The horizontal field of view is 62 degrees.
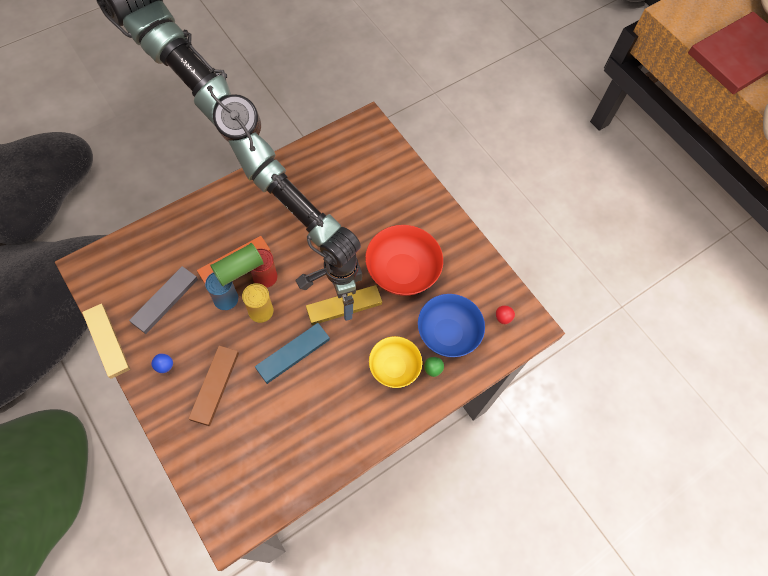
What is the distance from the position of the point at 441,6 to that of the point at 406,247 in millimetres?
1910

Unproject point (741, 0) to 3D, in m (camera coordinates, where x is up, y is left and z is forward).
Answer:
(1.011, -1.257, 2.249)

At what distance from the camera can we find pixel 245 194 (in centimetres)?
159.5

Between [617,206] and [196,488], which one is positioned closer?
[196,488]

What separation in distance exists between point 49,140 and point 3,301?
0.68m

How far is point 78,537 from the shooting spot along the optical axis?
1988 mm

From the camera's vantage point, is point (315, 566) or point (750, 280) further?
point (750, 280)

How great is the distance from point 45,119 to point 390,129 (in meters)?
1.71

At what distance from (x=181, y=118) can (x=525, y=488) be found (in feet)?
6.46

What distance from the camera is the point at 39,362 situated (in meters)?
2.11

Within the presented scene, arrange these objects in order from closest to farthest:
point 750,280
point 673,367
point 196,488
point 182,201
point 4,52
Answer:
1. point 196,488
2. point 182,201
3. point 673,367
4. point 750,280
5. point 4,52

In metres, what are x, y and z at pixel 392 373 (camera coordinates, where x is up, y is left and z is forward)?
(-0.189, -0.019, 1.416)

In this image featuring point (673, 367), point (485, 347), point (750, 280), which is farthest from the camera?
point (750, 280)

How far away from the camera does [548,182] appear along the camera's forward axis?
2.62m

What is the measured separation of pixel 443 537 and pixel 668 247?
1.42 m

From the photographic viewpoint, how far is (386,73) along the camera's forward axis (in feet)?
9.23

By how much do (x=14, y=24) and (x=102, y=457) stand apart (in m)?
2.00

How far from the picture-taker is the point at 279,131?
2.66m

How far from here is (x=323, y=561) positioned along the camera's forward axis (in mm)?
1993

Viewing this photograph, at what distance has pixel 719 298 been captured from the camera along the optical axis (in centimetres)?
243.6

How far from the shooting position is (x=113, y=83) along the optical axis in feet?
8.92

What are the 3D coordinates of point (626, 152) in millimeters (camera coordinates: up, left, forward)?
(571, -1023, 2698)

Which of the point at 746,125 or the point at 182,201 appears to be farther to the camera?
the point at 746,125
